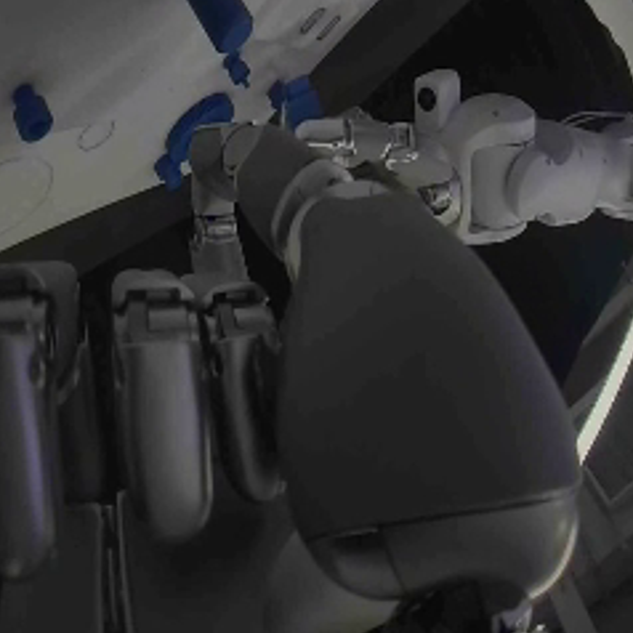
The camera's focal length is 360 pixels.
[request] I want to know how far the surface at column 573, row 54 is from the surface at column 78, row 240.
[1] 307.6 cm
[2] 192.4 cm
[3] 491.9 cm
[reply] 2
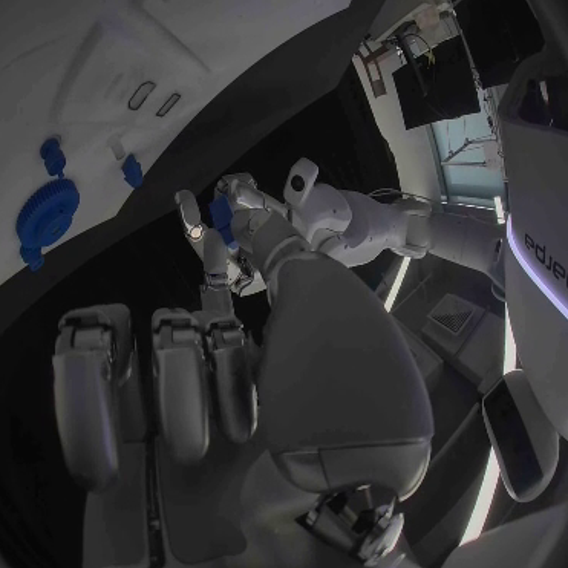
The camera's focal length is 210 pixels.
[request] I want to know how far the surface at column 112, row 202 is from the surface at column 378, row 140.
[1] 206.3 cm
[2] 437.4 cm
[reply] 1
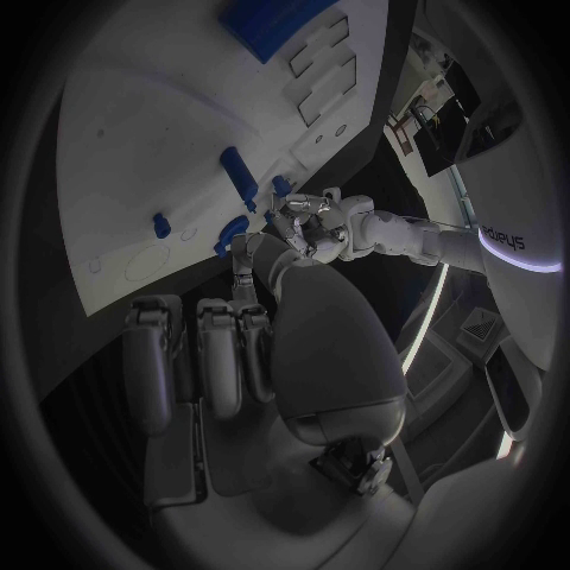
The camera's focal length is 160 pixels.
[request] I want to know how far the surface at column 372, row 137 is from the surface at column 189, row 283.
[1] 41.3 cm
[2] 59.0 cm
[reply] 2
